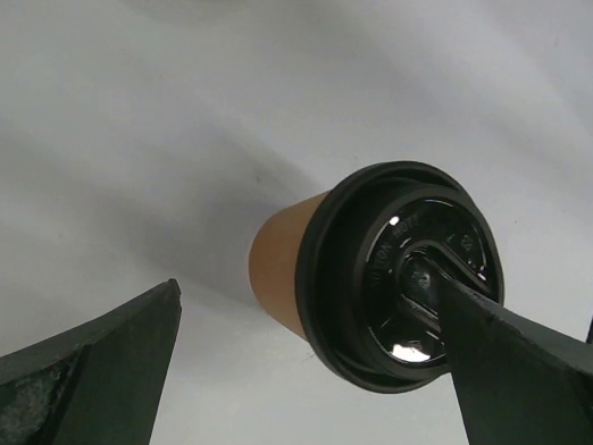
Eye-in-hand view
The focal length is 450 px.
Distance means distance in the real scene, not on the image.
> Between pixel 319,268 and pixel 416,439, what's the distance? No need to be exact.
The distance is about 0.20 m.
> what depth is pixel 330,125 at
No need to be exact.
Somewhere near 0.27 m.
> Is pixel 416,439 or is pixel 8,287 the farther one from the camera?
It would be pixel 416,439.
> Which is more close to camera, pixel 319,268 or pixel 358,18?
Pixel 319,268 is nearer.
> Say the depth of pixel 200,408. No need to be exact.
Maybe 0.22 m.
